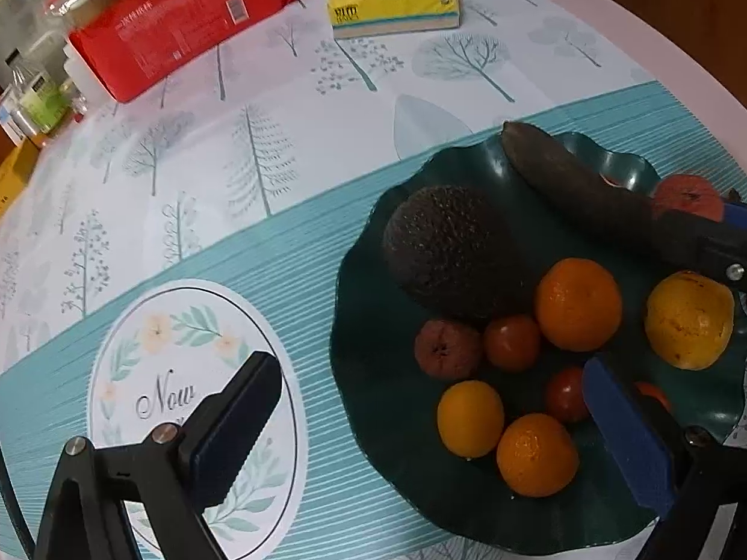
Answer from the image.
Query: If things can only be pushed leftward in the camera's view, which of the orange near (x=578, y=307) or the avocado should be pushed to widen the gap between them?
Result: The avocado.
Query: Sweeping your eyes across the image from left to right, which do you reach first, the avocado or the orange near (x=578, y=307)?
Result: The avocado.
